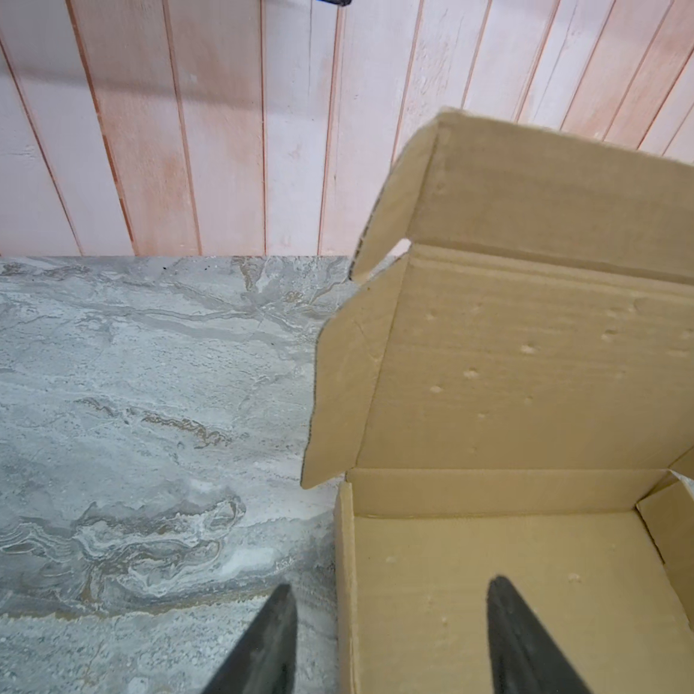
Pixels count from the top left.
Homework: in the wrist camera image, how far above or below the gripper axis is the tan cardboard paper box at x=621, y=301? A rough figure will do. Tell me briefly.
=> Looks like 1 in up.
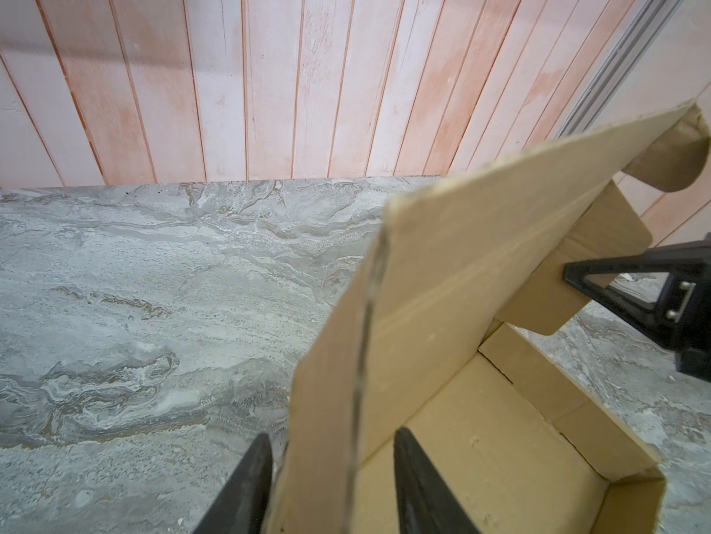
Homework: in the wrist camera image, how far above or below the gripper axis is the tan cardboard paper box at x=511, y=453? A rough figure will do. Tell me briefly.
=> Looks like 7 in down.
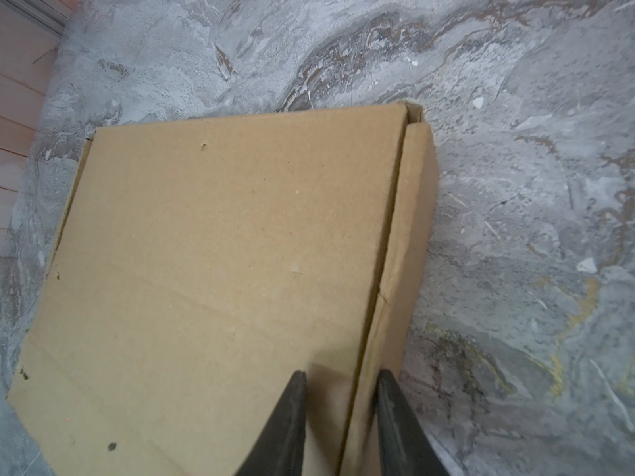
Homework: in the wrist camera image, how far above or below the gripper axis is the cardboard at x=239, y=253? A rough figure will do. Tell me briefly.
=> Looks like 1 in up.
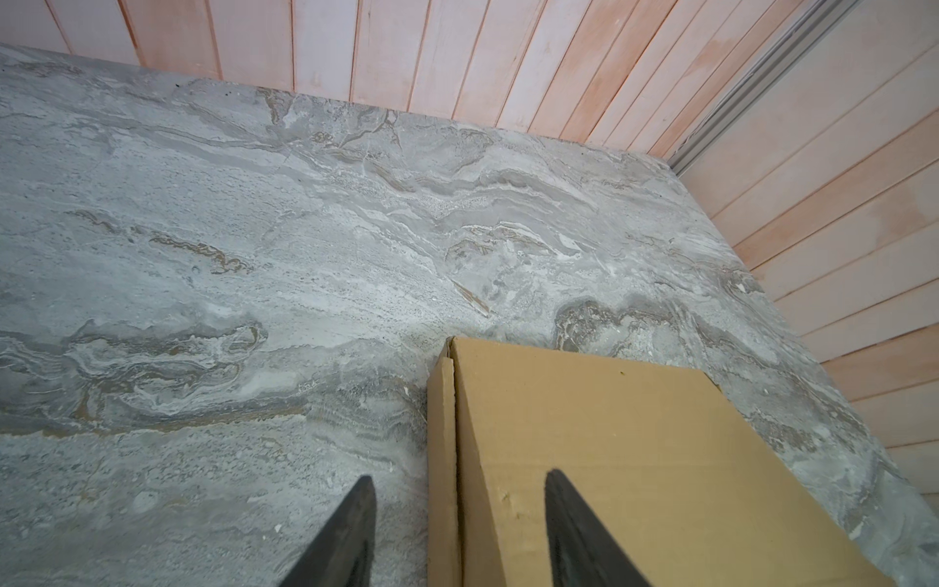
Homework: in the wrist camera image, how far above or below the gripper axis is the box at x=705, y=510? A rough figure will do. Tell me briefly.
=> Looks like 4 in down.
